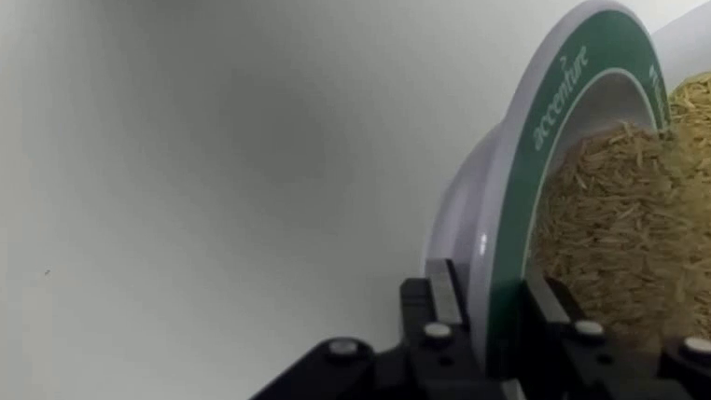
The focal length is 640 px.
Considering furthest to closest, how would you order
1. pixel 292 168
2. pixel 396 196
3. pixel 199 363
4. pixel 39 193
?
pixel 39 193, pixel 199 363, pixel 292 168, pixel 396 196

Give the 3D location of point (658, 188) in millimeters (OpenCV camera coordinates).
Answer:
(147, -5, 311)

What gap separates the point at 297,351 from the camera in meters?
0.434

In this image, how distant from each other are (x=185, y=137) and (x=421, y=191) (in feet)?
0.600

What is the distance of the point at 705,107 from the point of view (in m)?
0.301

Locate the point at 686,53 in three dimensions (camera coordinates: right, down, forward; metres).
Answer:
(0.153, -0.067, 0.299)

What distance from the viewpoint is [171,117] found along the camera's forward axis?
466mm

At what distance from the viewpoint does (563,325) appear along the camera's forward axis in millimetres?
131

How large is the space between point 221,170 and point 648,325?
0.944 feet

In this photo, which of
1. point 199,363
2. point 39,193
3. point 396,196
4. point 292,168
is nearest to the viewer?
point 396,196

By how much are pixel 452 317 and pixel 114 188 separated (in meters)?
0.417

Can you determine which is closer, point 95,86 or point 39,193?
point 95,86

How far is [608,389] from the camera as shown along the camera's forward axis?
0.332ft

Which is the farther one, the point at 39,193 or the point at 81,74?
the point at 39,193

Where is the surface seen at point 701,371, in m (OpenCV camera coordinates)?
(0.063, 0.031, 0.115)

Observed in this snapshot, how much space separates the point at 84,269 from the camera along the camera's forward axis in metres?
0.517

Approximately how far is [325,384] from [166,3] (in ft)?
1.344

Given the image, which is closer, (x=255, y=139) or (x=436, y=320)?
(x=436, y=320)

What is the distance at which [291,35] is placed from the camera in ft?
1.370

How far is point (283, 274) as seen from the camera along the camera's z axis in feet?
1.421

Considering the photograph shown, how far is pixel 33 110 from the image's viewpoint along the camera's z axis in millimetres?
528

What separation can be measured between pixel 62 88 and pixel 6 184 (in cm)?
10.9

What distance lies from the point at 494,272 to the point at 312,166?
0.283m
